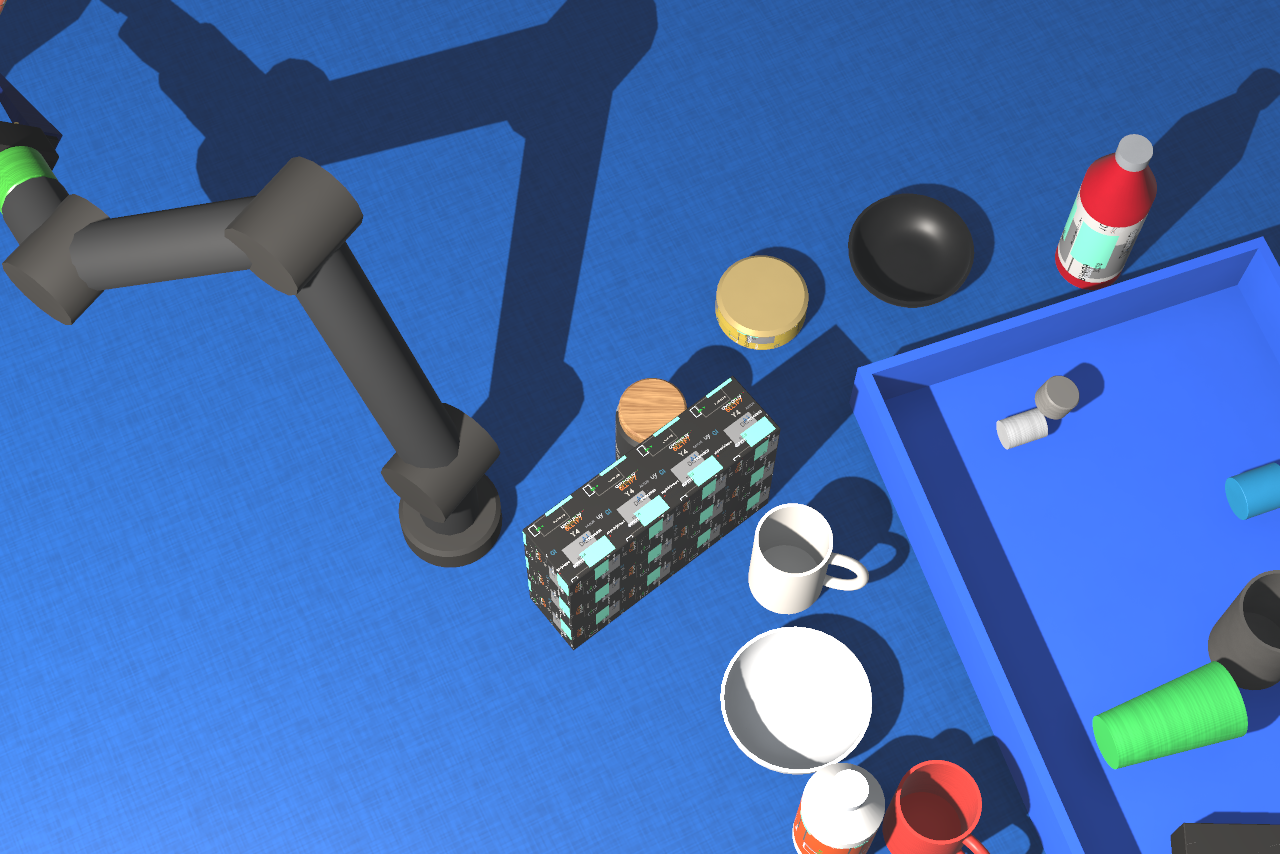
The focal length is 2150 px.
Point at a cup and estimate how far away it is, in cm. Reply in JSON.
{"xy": [1173, 718], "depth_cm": 178.8}
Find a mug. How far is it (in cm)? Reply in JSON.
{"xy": [796, 551], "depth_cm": 190.9}
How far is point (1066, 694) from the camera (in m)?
1.859
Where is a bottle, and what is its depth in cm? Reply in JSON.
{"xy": [838, 811], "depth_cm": 168.3}
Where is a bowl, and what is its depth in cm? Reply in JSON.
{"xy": [796, 700], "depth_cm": 185.4}
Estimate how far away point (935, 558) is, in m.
1.852
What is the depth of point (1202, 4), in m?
2.155
